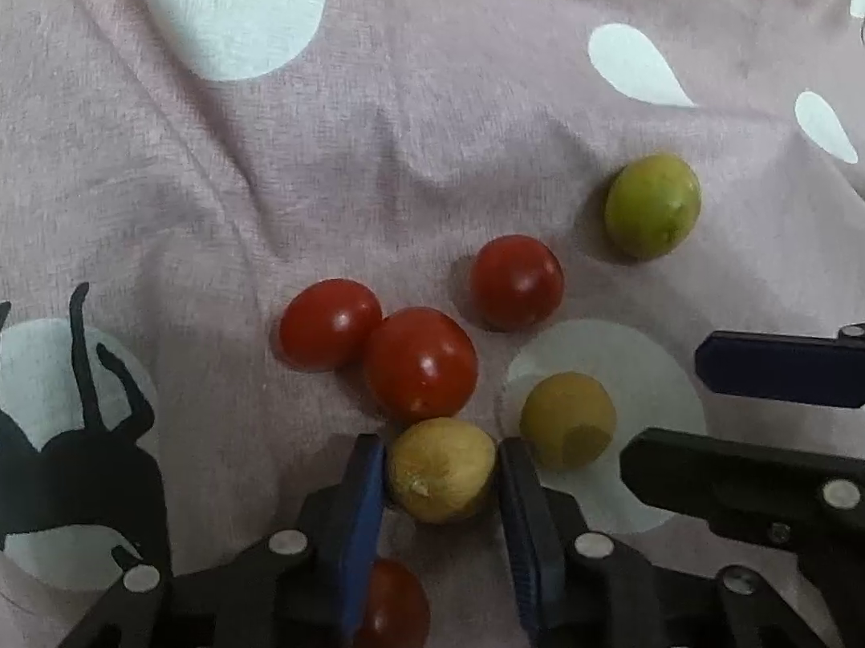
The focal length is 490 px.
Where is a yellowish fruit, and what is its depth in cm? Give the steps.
Position in the image: (444, 460)
Edge pixels: (442, 418), (442, 523)
Span in pixels = 523 - 418 = 105 px
Physical span ≈ 2.5 cm
Distance from the camera = focal length × physical span / span in pixels = 490 × 2.5 / 105 = 11.7 cm
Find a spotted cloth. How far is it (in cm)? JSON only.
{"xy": [140, 73], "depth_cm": 10.4}
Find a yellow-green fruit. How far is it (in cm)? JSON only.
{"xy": [653, 200], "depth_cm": 15.8}
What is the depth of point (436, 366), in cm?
12.3
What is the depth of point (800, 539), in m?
0.064
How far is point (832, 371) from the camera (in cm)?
10.0
